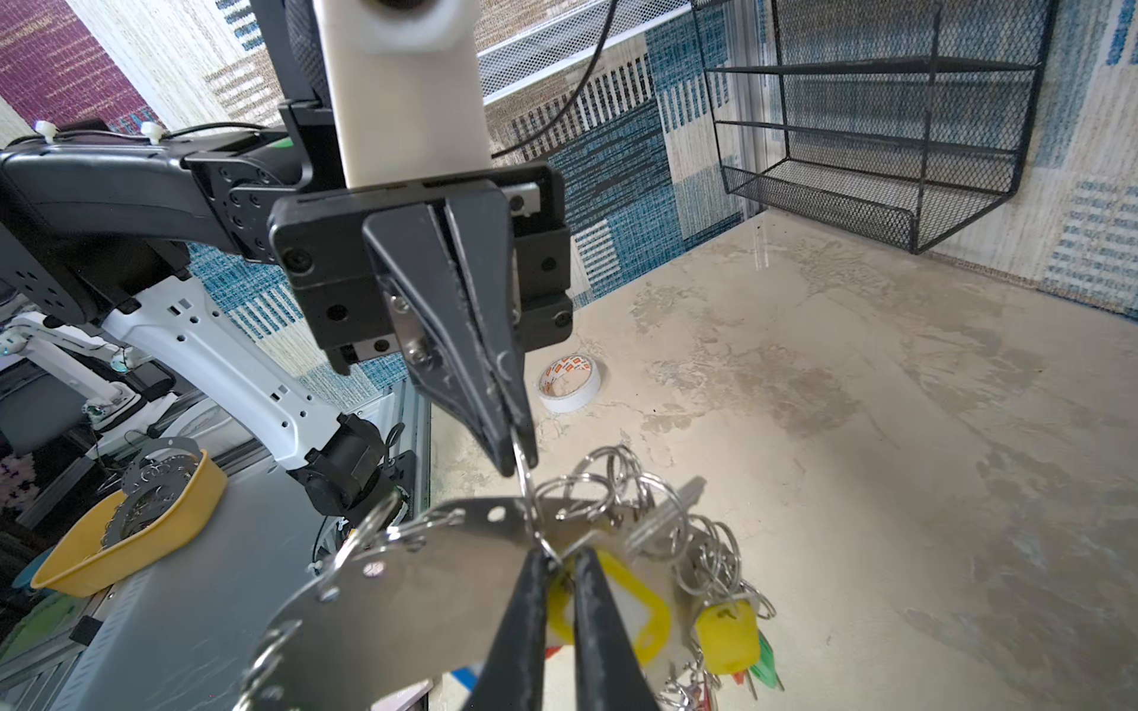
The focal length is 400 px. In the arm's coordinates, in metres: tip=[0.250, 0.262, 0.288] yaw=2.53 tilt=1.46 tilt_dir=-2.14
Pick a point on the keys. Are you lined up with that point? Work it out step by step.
Keys: at (641, 615)
Spot straight below the gripper: below the image
Offset right in the image: about 0.014 m
Offset up in the image: about 0.000 m
Image right, in the arm's axes = (cos(yaw), sin(yaw)) = (cos(2.53), sin(2.53)) = (-0.819, 0.574)
Image up, in the arm's axes = (-sin(yaw), cos(yaw)) = (-0.574, -0.819)
Move = offset right * image right + offset up * image up = 0.014 * (-0.819, 0.574) + 0.000 * (-0.574, -0.819) = (-0.011, 0.008) m
New position = tip + move = (0.250, 0.262) + (-0.011, 0.008) = (0.239, 0.270) m
Distance to move = sqrt((-0.011)^2 + 0.008^2) = 0.014 m
Lined up (within 0.02 m)? 0.014 < 0.02, so yes
